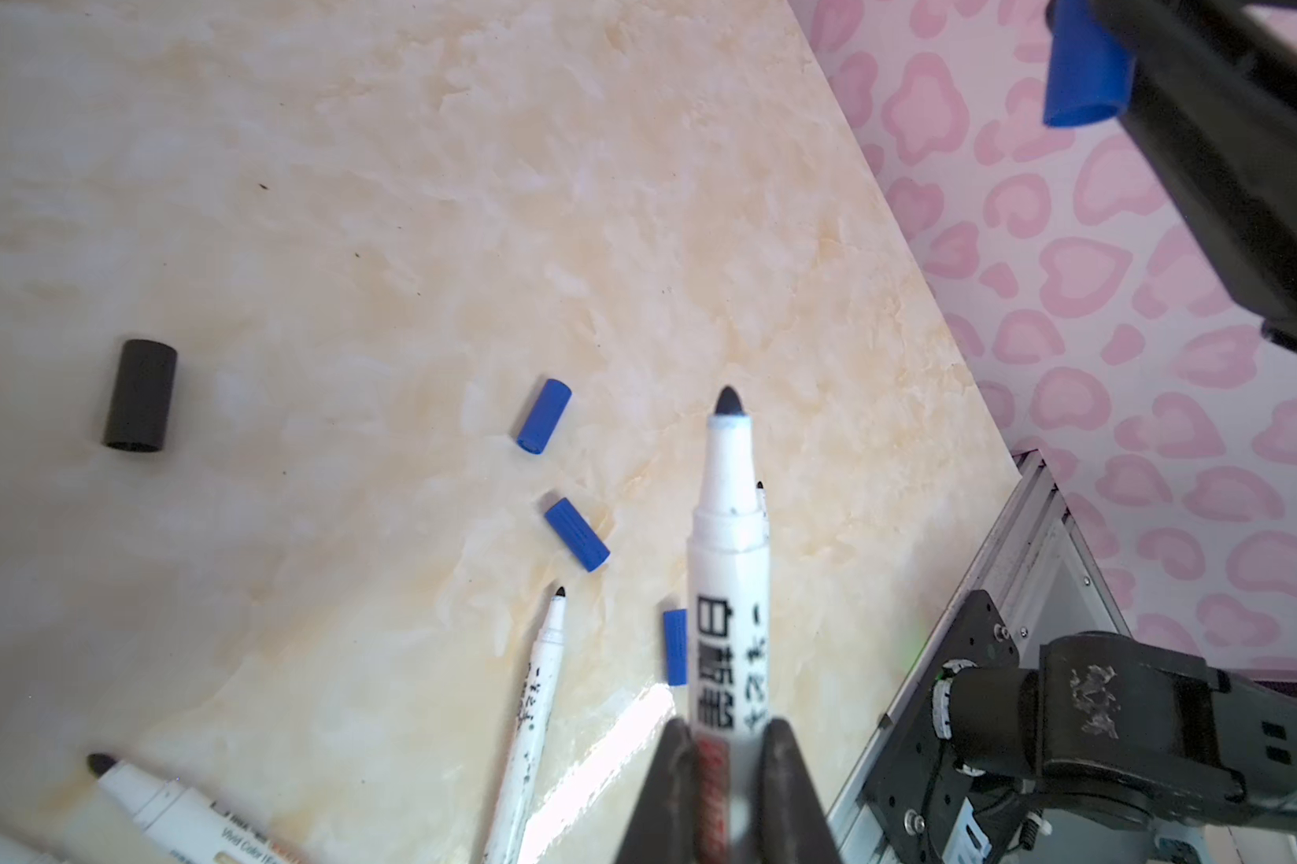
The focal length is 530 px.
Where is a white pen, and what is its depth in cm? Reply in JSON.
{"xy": [729, 541], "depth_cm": 8.1}
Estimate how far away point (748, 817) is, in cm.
8.3
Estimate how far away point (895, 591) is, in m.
0.391
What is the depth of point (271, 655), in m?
0.188
